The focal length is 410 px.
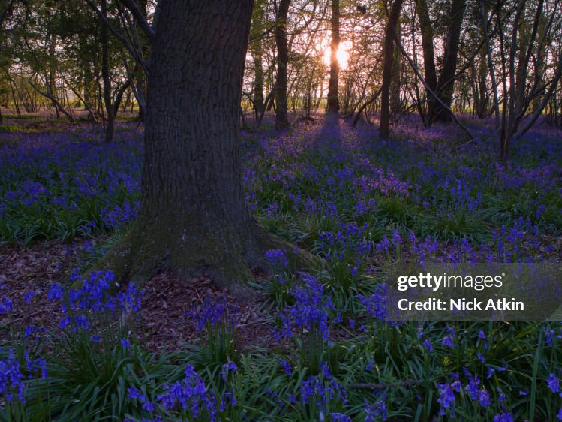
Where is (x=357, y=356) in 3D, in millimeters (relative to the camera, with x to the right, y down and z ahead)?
(554, 1042, 2914)

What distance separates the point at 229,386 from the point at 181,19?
300 cm

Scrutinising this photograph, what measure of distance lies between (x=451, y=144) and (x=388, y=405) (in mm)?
10424

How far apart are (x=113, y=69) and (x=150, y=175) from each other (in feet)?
36.2

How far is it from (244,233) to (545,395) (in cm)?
283

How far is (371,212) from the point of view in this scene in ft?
19.2

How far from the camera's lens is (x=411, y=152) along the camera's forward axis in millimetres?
10006

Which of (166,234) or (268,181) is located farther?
(268,181)

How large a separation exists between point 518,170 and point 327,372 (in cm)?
719

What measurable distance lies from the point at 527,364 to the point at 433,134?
39.4 feet

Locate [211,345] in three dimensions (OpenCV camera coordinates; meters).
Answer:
(-0.48, 0.95, 2.93)

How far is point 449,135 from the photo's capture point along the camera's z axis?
13.5m

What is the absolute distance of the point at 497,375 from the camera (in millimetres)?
2646

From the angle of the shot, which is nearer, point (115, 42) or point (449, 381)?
point (449, 381)

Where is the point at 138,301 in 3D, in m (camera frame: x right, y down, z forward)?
(-0.96, 0.62, 2.88)

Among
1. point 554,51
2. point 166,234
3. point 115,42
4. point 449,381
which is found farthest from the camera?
point 554,51

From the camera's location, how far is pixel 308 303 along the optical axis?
2.75 meters

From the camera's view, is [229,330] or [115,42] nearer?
[229,330]

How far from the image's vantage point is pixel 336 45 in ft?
72.0

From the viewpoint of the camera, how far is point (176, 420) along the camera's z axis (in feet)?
7.38

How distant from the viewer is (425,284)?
3.63 meters

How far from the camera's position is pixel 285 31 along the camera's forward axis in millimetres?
14738

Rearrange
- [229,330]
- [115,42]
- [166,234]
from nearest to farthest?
[229,330] → [166,234] → [115,42]
